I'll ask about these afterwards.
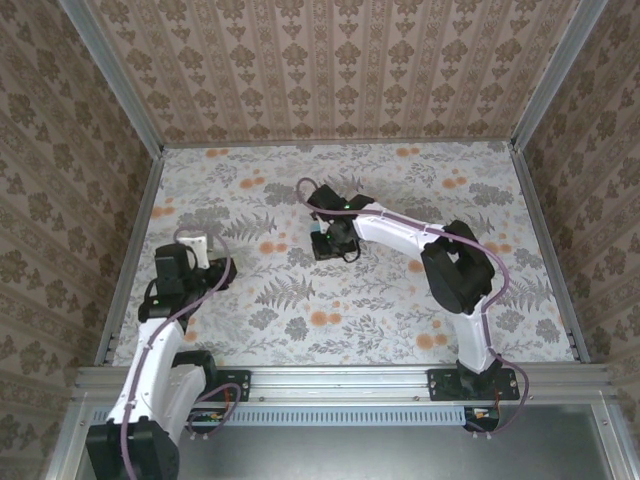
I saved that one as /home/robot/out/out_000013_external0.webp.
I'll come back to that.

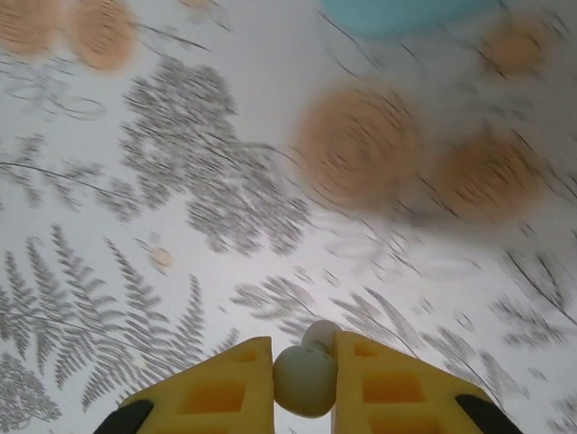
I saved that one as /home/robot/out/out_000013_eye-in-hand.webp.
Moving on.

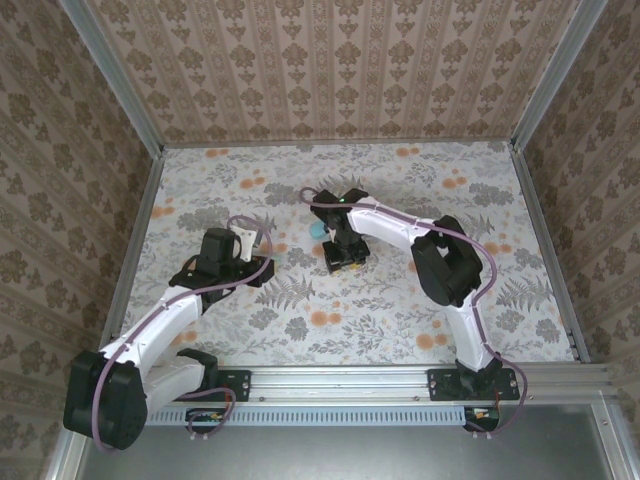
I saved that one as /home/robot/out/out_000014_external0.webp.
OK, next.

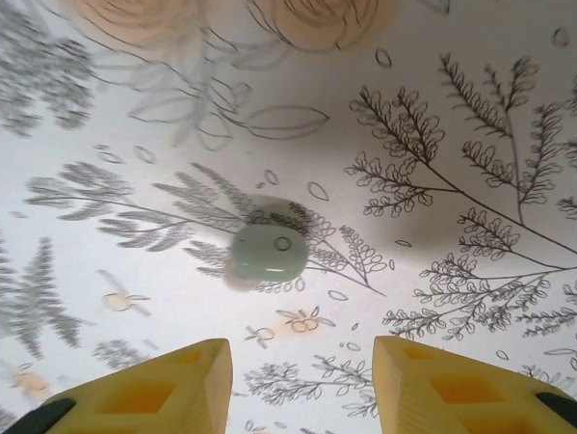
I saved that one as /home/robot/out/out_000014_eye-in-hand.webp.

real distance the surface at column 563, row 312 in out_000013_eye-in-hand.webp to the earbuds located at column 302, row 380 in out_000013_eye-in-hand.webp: 93 millimetres
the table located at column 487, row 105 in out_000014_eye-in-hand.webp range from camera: 87 millimetres
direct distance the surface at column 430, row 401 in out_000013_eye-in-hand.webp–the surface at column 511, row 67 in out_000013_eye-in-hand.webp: 94 millimetres
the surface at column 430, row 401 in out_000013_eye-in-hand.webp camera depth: 62 millimetres
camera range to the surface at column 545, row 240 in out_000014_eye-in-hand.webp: 103 millimetres
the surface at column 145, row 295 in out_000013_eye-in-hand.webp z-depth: 168 millimetres
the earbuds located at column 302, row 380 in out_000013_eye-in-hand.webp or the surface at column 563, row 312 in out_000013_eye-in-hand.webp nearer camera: the earbuds located at column 302, row 380 in out_000013_eye-in-hand.webp
